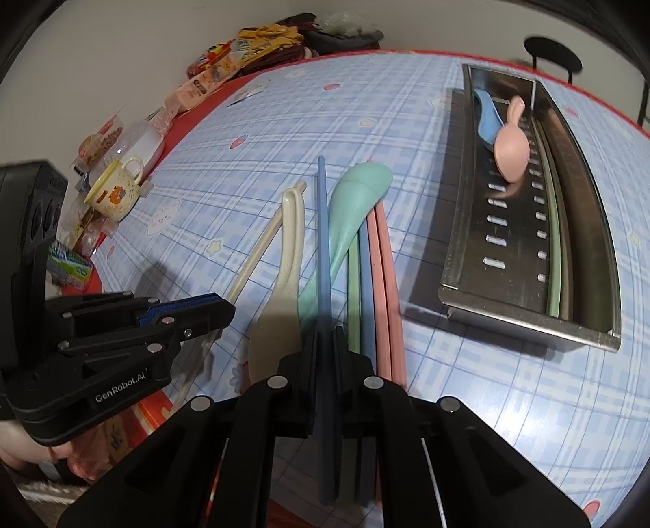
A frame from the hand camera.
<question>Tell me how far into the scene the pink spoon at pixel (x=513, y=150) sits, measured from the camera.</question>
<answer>12.2 cm.</answer>
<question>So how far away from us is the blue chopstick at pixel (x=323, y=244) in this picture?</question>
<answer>15.2 cm.</answer>
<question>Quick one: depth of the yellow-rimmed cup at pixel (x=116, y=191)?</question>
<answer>29.0 cm.</answer>
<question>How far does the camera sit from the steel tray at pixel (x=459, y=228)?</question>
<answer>9.3 cm.</answer>
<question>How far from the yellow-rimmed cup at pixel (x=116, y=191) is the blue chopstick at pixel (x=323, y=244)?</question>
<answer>38.4 cm.</answer>
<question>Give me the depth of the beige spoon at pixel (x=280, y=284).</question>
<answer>15.0 cm.</answer>
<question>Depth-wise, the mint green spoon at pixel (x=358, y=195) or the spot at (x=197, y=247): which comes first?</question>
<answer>The mint green spoon at pixel (x=358, y=195).</answer>
